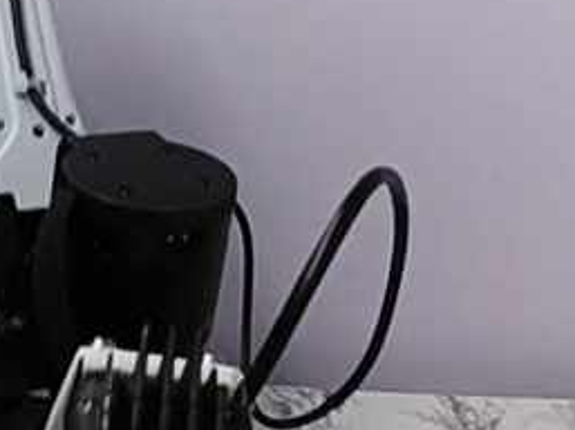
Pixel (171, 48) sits 654mm from the camera.
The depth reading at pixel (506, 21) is 677mm.
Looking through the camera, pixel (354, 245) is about 725mm away.
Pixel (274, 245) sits 719mm from the camera.
